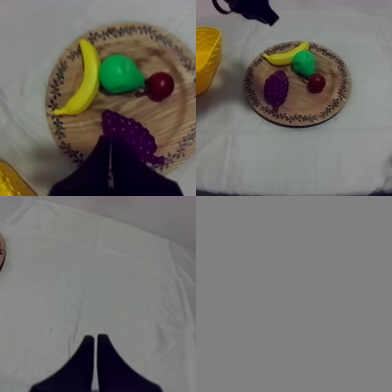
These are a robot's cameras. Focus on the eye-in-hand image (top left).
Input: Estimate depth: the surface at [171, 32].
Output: approx. 15.7 inches
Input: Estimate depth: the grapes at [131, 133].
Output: approx. 13.0 inches
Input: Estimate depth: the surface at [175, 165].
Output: approx. 13.6 inches
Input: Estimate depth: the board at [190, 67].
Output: approx. 14.6 inches
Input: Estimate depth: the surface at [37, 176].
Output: approx. 15.2 inches
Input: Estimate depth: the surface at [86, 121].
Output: approx. 15.3 inches
